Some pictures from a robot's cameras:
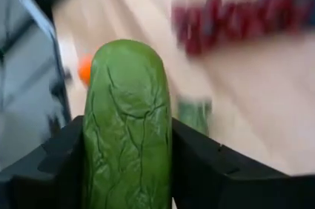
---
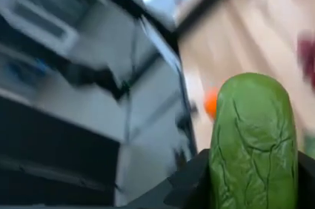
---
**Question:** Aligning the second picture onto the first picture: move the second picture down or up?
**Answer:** up

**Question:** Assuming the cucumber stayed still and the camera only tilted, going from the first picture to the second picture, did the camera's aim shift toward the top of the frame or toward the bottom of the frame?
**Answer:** toward the top of the frame

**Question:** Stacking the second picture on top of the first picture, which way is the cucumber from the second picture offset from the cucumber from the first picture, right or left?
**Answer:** right

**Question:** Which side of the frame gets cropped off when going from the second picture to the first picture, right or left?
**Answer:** left

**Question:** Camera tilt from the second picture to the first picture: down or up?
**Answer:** down

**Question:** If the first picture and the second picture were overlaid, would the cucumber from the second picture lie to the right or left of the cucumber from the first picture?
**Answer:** right

